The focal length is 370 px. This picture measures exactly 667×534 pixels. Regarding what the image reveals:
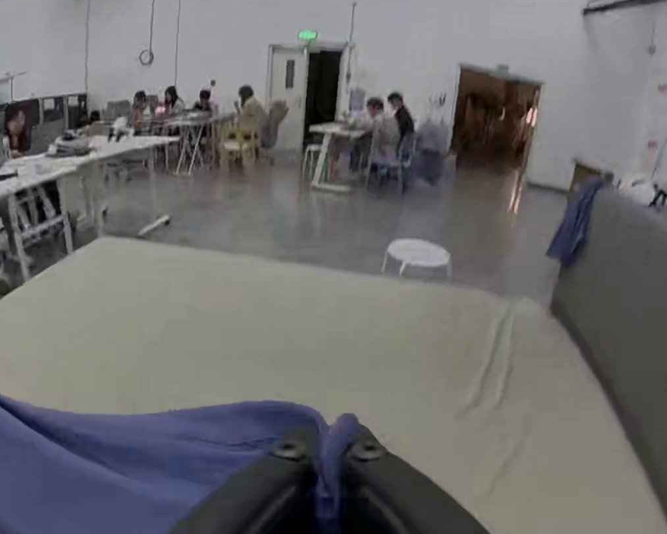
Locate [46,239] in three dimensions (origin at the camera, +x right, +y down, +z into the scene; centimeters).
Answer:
(-243.1, -23.3, 256.1)

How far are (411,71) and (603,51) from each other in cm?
399.7

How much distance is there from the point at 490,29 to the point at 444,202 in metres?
3.77

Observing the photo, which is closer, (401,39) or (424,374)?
(424,374)

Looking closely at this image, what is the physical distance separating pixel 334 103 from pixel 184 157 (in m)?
2.98

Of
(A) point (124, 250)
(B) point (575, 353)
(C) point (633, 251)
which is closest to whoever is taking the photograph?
(C) point (633, 251)

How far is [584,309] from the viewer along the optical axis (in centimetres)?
106.6

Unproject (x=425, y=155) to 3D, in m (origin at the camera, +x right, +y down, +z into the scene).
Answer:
(1.459, -1.767, 5.677)

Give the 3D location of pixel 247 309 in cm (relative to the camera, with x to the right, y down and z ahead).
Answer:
(-26.8, 13.4, 114.1)

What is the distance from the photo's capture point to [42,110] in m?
5.61

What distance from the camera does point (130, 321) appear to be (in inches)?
39.69

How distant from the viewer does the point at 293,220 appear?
3503 mm

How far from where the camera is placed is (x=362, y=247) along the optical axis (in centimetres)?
307.4

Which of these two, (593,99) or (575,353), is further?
(593,99)

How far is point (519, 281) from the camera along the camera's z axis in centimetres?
281.4

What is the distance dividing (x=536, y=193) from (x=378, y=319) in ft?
21.29

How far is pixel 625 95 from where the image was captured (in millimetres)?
5476

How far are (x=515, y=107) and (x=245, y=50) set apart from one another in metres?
5.29

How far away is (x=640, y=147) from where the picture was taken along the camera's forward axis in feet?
18.56

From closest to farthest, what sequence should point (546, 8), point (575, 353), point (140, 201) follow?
point (575, 353) → point (140, 201) → point (546, 8)

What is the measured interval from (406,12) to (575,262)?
6387mm

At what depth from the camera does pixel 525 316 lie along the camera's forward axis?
4.094 feet
